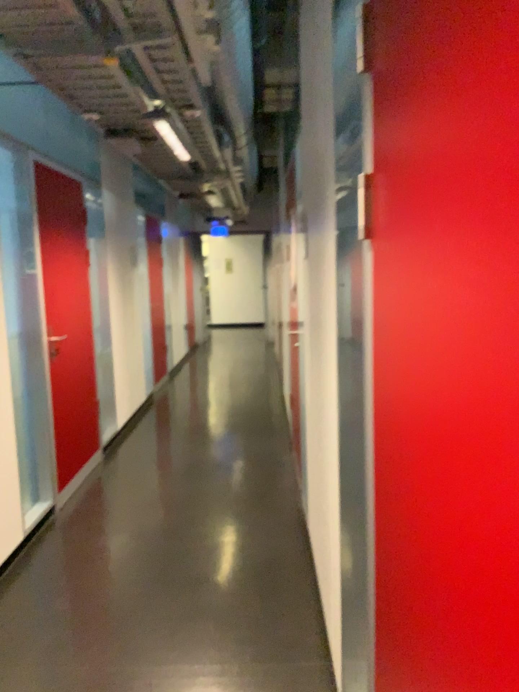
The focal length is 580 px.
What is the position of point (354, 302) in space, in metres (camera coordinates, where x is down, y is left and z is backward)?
(-0.09, -0.25, -1.53)

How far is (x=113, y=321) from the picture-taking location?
482 centimetres

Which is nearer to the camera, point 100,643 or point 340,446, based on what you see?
point 340,446

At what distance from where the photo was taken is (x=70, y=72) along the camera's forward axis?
8.32ft

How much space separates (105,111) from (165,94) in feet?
1.55

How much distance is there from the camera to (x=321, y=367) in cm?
221

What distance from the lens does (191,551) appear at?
301 centimetres

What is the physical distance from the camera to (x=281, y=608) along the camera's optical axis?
8.13ft

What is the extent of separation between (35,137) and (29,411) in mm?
1517

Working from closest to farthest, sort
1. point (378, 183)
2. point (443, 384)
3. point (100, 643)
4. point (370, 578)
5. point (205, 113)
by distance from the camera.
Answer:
point (443, 384), point (378, 183), point (370, 578), point (100, 643), point (205, 113)

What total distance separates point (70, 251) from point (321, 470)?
7.93ft

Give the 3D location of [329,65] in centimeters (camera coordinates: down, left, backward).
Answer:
(-92, -24, -196)

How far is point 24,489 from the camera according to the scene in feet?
9.98

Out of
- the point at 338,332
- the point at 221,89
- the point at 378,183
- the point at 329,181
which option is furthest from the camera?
the point at 221,89

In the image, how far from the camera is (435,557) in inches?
29.9

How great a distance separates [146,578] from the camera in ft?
9.06

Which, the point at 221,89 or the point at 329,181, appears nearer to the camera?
the point at 329,181

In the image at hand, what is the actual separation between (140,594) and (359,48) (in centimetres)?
241

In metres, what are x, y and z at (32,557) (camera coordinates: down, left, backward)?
(1.12, 1.16, -2.99)

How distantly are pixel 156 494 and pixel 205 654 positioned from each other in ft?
5.53

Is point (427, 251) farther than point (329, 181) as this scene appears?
No

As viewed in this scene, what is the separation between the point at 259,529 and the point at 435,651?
2.55 m

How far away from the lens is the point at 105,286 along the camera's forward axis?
4.64 m
